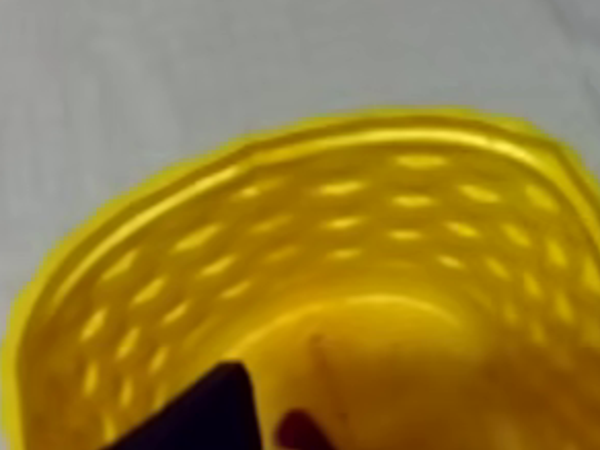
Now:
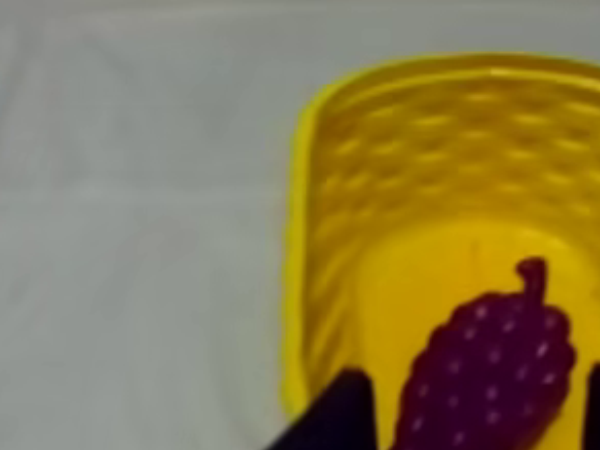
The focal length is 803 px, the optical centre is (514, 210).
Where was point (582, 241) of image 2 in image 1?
[462, 299]
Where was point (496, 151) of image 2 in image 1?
[306, 228]
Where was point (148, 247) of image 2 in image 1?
out of view
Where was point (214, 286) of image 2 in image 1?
out of view
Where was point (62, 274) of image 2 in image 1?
out of view
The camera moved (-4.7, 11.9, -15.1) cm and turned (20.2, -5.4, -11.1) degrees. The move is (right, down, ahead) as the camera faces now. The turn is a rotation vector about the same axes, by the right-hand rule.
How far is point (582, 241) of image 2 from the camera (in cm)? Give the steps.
Match in image 1: (462, 299)
Lens distortion: small
Corrected for the turn = (462, 299) rotated by (-20.2, 5.4, 11.1) degrees = (489, 602)
Disparity in y = 602 - 241 = 361 px
Pixels from centre = 602 - 210 = 392 px
Depth = (focal length * move down - pixels from centre * move ahead) / disparity = (803 * 11.9 - 392 * (-15.1)) / 361 = (9555.7 - (-5919.2)) / 361 = 15474.9 / 361 = 42.9 cm
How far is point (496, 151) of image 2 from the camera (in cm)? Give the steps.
Match in image 1: (306, 228)
Lens distortion: small
Corrected for the turn = (306, 228) rotated by (-20.2, 5.4, 11.1) degrees = (347, 484)
Disparity in y = 484 - 151 = 333 px
Pixels from centre = 484 - 210 = 274 px
Depth = (focal length * move down - pixels from centre * move ahead) / disparity = (803 * 11.9 - 274 * (-15.1)) / 333 = (9555.7 - (-4137.4)) / 333 = 13693.1 / 333 = 41.1 cm
